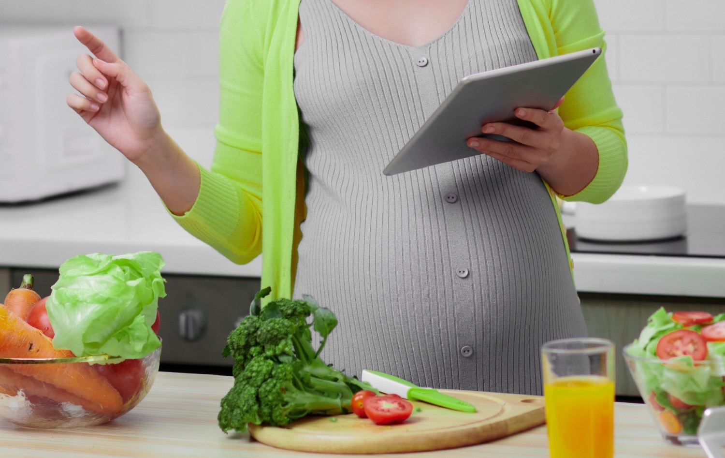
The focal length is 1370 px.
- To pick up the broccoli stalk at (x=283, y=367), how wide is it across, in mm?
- Roughly 141 millimeters.
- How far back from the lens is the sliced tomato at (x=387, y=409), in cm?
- Around 143.0 centimeters.
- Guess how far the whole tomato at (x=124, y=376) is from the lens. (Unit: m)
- The depth is 1.484 meters.
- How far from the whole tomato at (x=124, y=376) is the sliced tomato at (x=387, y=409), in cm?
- About 29.1 centimeters.
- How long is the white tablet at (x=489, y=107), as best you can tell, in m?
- I'd say 0.273 meters.
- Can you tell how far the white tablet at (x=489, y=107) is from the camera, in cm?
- 151.3 centimeters, roughly.
